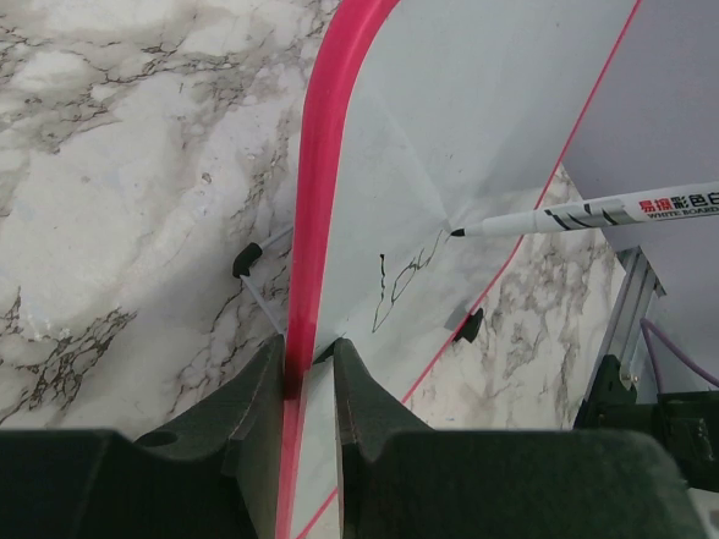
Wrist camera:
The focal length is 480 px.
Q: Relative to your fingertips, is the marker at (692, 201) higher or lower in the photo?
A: The marker at (692, 201) is higher in the photo.
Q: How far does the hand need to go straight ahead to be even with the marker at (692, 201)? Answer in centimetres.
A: About 3 centimetres.
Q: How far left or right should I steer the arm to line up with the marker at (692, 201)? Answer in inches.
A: Approximately 5 inches right.
